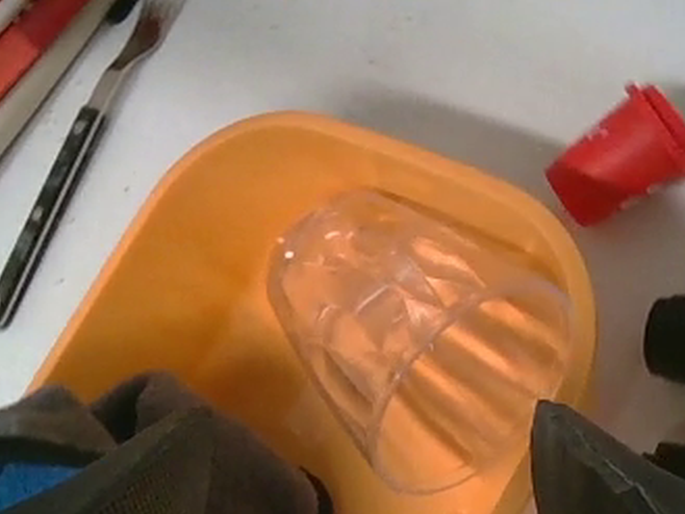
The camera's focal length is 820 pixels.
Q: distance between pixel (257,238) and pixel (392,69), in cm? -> ~9.5 cm
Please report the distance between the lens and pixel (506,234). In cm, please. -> That's 24.0 cm.
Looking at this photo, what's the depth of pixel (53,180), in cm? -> Roughly 39.9 cm.
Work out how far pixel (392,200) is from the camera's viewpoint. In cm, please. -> Pixel (392,200) sits about 26.5 cm away.
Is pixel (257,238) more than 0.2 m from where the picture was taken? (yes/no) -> Yes.
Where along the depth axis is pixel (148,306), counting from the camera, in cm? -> Maybe 28.9 cm.
